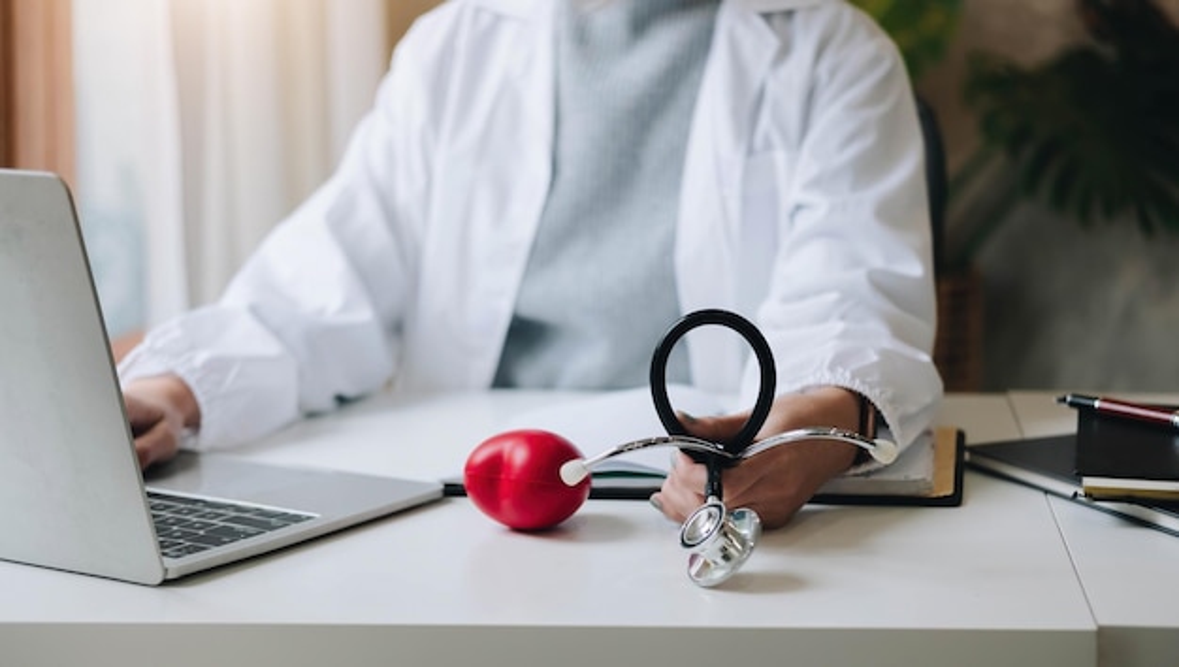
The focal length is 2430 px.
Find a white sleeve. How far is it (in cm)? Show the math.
Location: (859, 238)
Endpoints: (852, 12), (904, 445)
Span in pixels = √((904 − 852)² + (445 − 12)²) = 436 px
Physical span ≈ 33.1 cm
Depth = focal length × physical span ÷ span in pixels = 2430 × 33.1 ÷ 436 = 184.5 cm
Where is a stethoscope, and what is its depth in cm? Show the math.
Location: (714, 520)
Endpoints: (707, 585), (733, 313)
Span in pixels = √((733 − 707)² + (585 − 313)²) = 273 px
Physical span ≈ 15.6 cm
Depth = focal length × physical span ÷ span in pixels = 2430 × 15.6 ÷ 273 = 138.9 cm
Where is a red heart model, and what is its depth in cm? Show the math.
Location: (524, 479)
Endpoints: (464, 468), (588, 492)
Span in pixels = √((588 − 464)² + (492 − 468)²) = 126 px
Physical span ≈ 7.7 cm
Depth = focal length × physical span ÷ span in pixels = 2430 × 7.7 ÷ 126 = 148.5 cm
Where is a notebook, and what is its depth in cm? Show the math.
Location: (652, 464)
Endpoints: (505, 426), (961, 475)
Span in pixels = √((961 − 505)² + (475 − 426)²) = 459 px
Physical span ≈ 30.4 cm
Depth = focal length × physical span ÷ span in pixels = 2430 × 30.4 ÷ 459 = 160.9 cm
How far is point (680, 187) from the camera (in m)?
2.101
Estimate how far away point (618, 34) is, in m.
2.128
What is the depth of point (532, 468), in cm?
146.6
